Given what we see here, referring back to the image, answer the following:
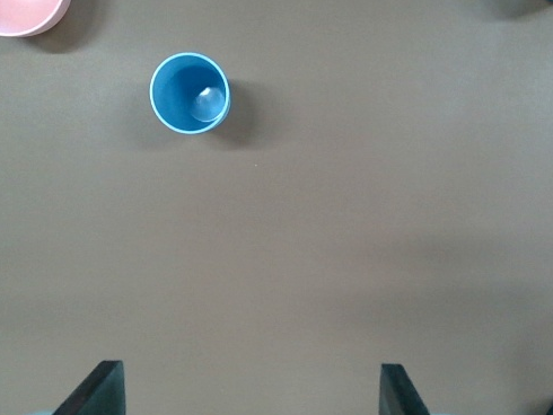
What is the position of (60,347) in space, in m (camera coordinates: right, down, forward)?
(-0.292, 0.190, 0.589)

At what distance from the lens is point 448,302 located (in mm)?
578

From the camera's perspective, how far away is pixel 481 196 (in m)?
0.555

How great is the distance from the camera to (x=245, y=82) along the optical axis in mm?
534

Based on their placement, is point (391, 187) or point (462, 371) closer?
point (391, 187)

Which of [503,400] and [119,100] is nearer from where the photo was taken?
[119,100]

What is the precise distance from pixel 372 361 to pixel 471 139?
321 mm

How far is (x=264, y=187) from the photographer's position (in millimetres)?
554

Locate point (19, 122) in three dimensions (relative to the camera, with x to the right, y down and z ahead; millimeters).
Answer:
(-316, -105, 542)

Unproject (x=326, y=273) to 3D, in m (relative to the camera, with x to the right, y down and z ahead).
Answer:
(0.066, 0.087, 0.571)

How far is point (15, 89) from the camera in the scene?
0.535 meters

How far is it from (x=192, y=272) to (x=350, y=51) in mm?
341

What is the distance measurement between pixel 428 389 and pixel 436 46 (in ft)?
1.496

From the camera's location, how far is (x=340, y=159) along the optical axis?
54.8 centimetres

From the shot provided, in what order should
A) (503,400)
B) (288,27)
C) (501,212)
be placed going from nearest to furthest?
(288,27)
(501,212)
(503,400)

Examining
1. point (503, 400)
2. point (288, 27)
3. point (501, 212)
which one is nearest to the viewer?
point (288, 27)

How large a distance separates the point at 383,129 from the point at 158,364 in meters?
0.432

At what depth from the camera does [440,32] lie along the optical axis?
0.524 metres

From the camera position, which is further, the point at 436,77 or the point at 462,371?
the point at 462,371

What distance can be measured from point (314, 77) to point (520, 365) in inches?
19.05

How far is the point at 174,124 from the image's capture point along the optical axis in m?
0.447

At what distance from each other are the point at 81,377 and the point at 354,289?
392 mm

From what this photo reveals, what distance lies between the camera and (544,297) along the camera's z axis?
1.891ft
